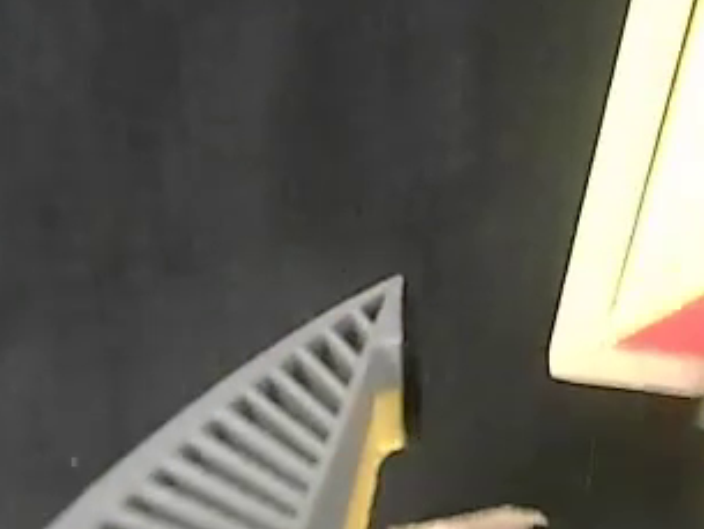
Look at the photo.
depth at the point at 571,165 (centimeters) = 20.7
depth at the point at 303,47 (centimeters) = 19.9
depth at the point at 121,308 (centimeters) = 24.2
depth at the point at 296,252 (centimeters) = 22.7
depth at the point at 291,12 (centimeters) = 19.5
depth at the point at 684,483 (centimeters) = 25.3
